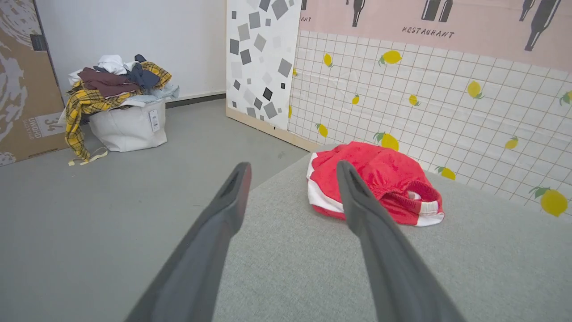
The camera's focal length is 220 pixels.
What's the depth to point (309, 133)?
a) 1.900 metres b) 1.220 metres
b
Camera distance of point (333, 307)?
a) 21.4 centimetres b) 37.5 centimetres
a
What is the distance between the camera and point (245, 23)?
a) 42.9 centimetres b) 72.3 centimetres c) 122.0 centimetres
c
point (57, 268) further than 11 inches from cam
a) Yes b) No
a
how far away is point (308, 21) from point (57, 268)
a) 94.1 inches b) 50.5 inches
b
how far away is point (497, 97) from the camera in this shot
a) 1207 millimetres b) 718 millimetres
b
